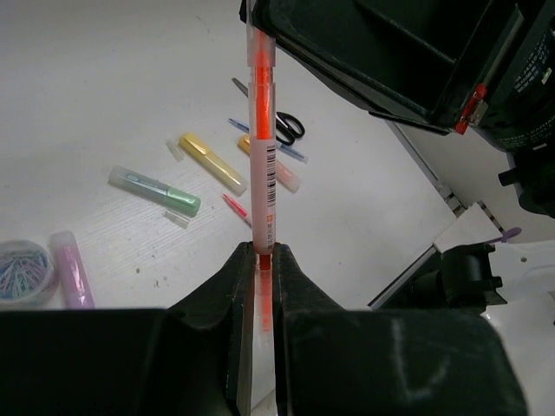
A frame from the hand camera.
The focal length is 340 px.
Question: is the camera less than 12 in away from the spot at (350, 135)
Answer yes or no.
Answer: no

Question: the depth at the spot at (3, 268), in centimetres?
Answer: roughly 31.2 cm

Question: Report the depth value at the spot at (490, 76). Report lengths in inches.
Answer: roughly 5.2 in

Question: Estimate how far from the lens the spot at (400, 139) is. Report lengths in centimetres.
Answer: roughly 71.3 cm

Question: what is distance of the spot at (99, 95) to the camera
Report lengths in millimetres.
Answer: roughly 472 mm

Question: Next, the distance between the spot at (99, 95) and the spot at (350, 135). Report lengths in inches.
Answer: roughly 16.9 in

